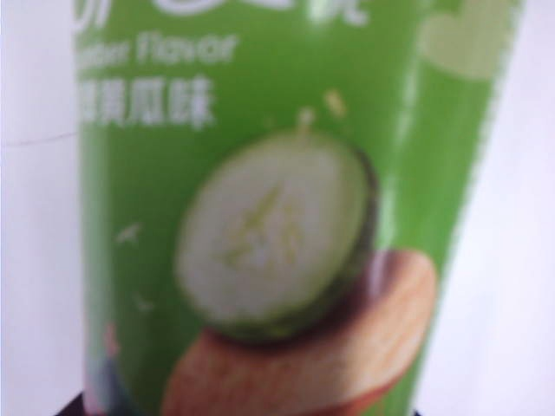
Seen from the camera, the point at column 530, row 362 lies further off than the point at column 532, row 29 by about 3.4 centimeters.
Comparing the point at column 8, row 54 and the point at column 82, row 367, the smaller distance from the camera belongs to the point at column 8, row 54.
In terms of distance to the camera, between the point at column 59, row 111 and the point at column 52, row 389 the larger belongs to the point at column 52, row 389.
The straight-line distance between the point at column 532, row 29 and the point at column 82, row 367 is 16.7 centimeters.
